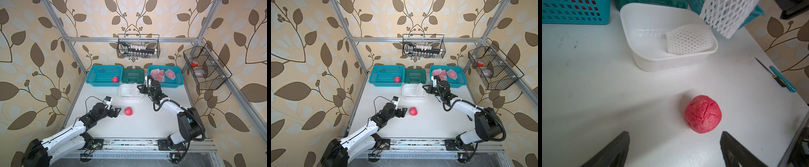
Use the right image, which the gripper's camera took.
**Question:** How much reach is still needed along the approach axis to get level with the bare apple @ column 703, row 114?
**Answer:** 6.8 cm

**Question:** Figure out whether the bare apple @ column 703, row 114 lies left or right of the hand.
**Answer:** right

